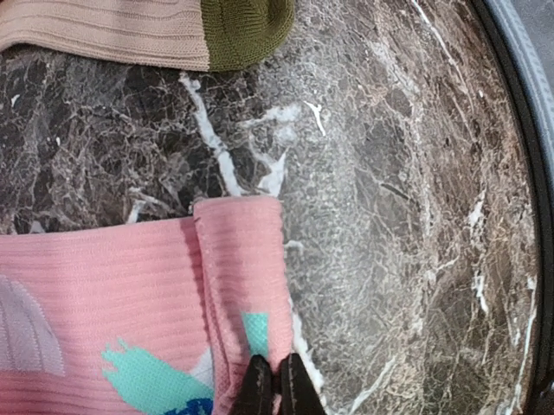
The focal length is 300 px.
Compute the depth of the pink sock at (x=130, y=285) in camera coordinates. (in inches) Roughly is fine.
About 4in

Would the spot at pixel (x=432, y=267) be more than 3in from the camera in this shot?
Yes

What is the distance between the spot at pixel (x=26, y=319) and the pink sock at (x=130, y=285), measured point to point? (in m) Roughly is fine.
About 0.05m

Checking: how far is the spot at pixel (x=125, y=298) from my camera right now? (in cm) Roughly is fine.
About 9cm

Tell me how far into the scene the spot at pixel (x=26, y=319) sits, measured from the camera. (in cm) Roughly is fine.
About 8cm

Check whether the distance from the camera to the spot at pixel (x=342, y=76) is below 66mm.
No

